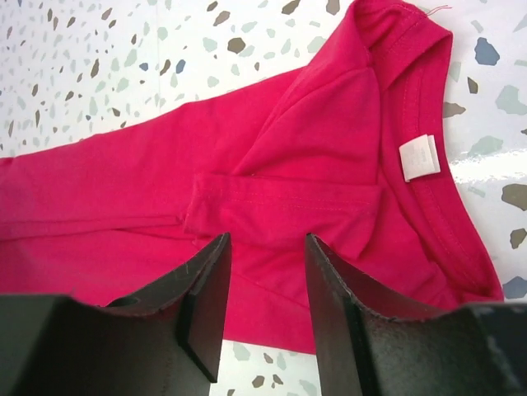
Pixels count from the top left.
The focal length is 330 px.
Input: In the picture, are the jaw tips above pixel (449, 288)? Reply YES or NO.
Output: YES.
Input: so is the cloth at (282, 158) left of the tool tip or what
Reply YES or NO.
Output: NO
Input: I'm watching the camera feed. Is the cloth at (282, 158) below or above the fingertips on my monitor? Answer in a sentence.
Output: The cloth at (282, 158) appears above the fingertips in the picture.
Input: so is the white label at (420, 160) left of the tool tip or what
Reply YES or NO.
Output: NO
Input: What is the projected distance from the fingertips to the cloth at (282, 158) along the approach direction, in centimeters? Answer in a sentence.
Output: To be level with the cloth at (282, 158), the gripper must still advance 11.5 cm.
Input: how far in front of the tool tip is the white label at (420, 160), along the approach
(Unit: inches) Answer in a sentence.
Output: The fingertips would come level with the white label at (420, 160) after a forward move of 3.0 in.
